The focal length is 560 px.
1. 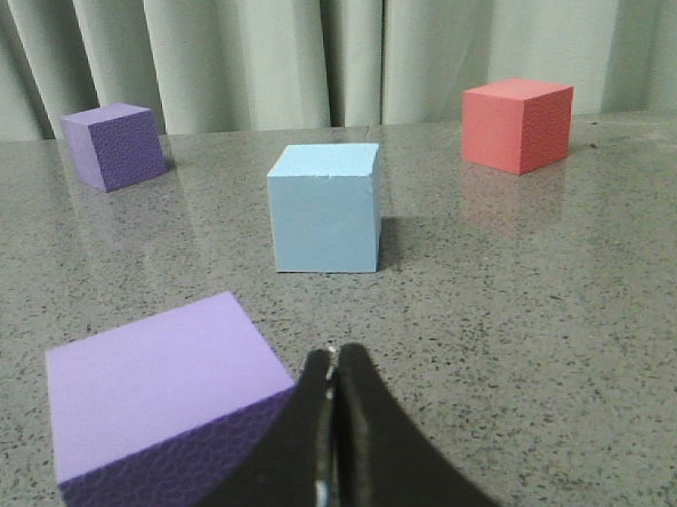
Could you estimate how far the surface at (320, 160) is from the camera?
32.8 cm

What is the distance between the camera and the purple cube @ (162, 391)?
15.8 cm

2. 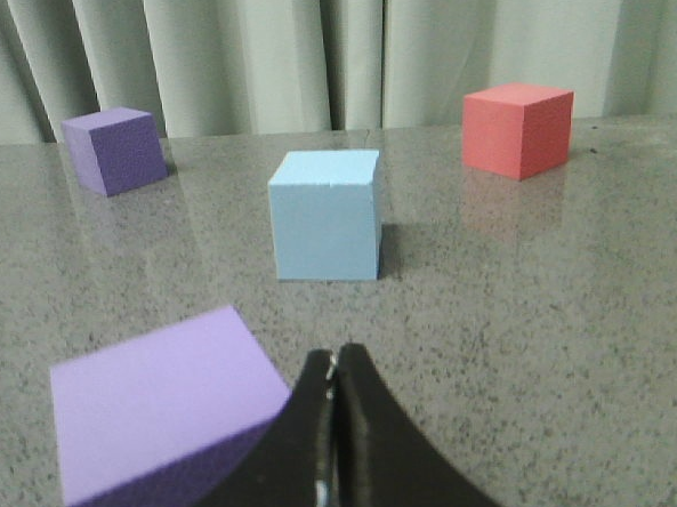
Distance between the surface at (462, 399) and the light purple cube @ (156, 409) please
13.1 cm

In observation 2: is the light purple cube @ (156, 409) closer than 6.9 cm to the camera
No

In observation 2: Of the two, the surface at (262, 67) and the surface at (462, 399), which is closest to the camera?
The surface at (462, 399)

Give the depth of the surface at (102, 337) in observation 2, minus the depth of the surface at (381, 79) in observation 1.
-30.4 cm

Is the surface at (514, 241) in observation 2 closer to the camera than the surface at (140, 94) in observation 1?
Yes

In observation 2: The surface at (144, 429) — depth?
15.4 cm

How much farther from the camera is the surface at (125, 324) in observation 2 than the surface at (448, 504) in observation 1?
24.6 cm

